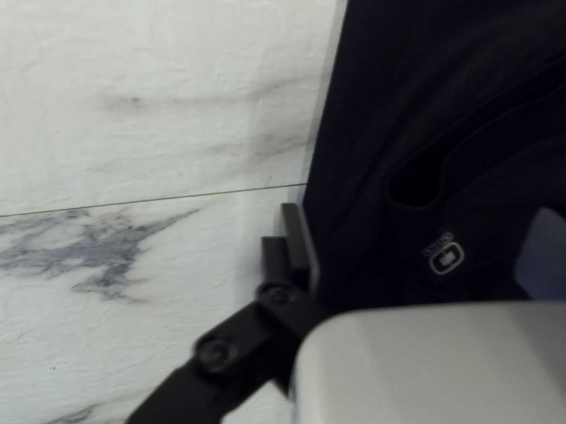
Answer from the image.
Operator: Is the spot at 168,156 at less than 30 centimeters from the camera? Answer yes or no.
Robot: Yes.
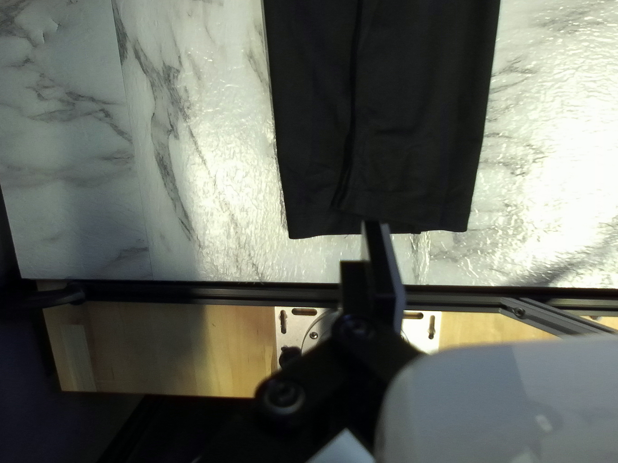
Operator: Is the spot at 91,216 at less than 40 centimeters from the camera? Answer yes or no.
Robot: No.
